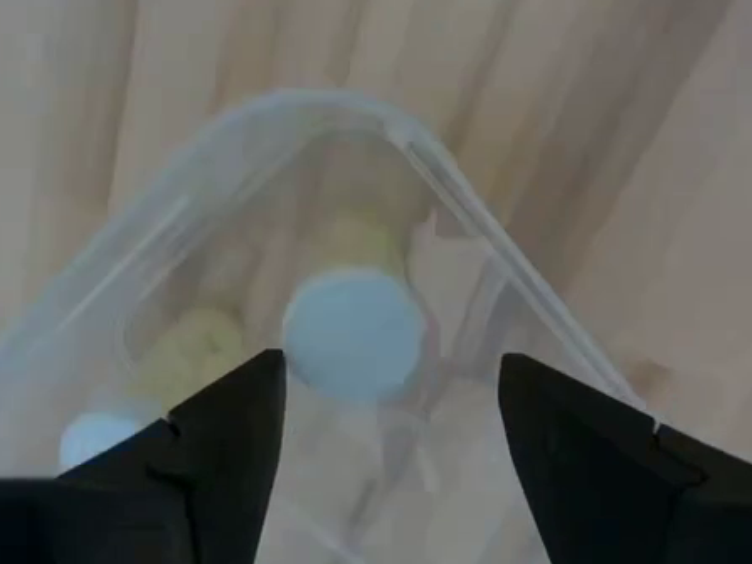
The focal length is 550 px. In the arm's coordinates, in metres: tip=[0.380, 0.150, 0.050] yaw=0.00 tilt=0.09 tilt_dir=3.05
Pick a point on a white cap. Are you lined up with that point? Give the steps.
White cap: at (352, 335)
Going straight down, the gripper lands at: (404, 383)
Error right in the image ≈ -0.010 m
Error up in the image ≈ 0.013 m
Image right, in the arm's axes = (cos(yaw), sin(yaw)) = (cos(0.00), sin(0.00)) = (1.000, 0.000)
Image up, in the arm's axes = (-sin(yaw), cos(yaw)) = (0.000, 1.000)
Move = error right × image right + error up × image up = -0.010 × (1.000, 0.000) + 0.013 × (0.000, 1.000) = (-0.010, 0.013) m
Target = tip + move = (0.380, 0.150) + (-0.010, 0.013) = (0.370, 0.163) m
Distance to move = √((-0.010)² + 0.013²) = 0.016 m
Lined up (within 0.02 m)? 0.016 < 0.02, so yes
